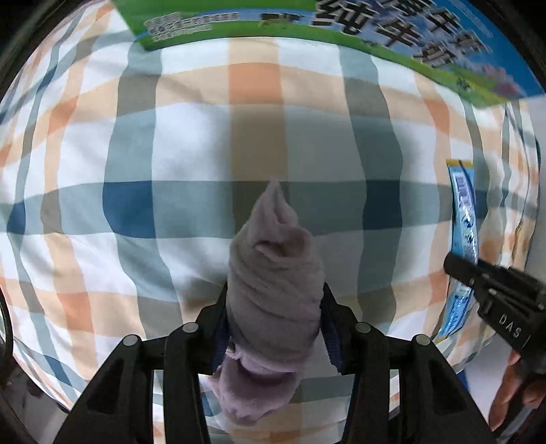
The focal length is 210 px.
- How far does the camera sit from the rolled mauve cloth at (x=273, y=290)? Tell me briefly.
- 8.0 cm or so.
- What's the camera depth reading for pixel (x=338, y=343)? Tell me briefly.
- Around 6.8 cm.
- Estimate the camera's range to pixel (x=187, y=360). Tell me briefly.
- About 5.3 cm.
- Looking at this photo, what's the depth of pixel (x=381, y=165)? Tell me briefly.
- 13.0 cm, roughly.
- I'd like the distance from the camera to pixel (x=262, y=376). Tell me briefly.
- It's 8.3 cm away.
